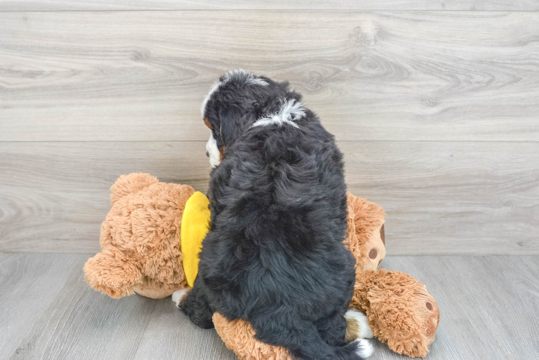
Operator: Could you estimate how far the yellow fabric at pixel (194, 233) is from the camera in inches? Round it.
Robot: The yellow fabric at pixel (194, 233) has a depth from the camera of 28 inches.
